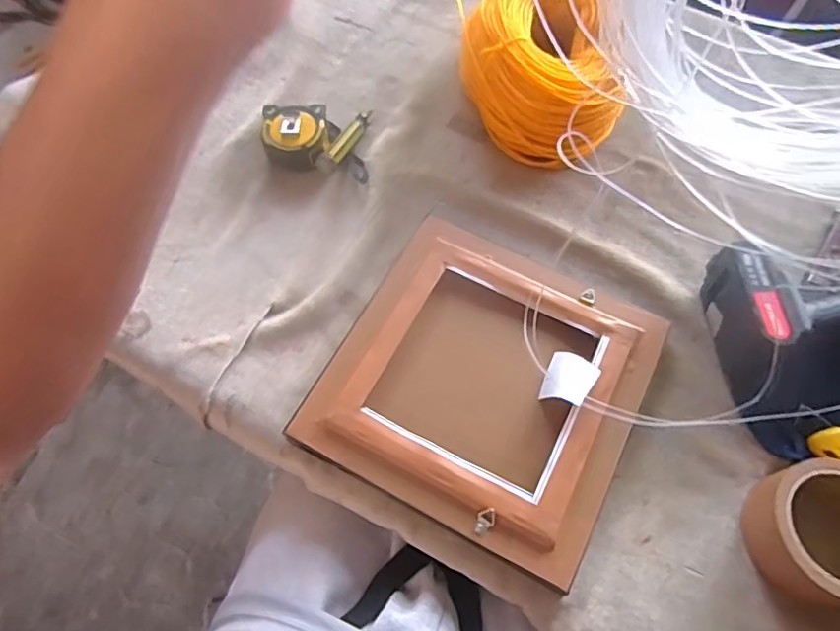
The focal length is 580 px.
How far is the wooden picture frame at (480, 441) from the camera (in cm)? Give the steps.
Edge pixels: (358, 315), (619, 459)
True size ≈ 25.5 cm
Apparent size = √((619 - 358)² + (459 - 315)²) = 298 px
Depth = focal length × true size / apparent size = 580 × 25.5 / 298 = 49.6 cm
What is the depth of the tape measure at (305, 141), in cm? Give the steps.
Edge pixels: (260, 132), (340, 131)
True size ≈ 8.3 cm
Apparent size = √((340 - 260)² + (132 - 131)²) = 80 px
Depth = focal length × true size / apparent size = 580 × 8.3 / 80 = 60.2 cm
